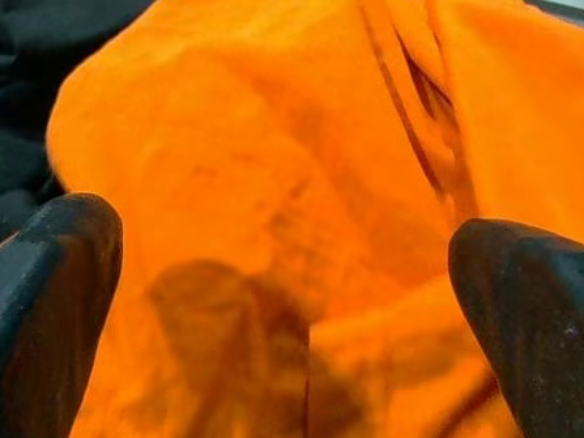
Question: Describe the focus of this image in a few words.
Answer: Soft and slightly blurry

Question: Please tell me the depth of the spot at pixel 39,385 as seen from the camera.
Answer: approximately 6.5 cm

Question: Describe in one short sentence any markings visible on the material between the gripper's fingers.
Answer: There are faint, dark smudge-like marks near the middle of the material.

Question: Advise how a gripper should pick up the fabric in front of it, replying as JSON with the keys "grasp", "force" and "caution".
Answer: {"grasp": "pinch a raised fold", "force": "gentle but firm", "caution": "lift slowly so it does not slip or snag"}

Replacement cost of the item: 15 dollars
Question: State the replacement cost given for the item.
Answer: 15 dollars

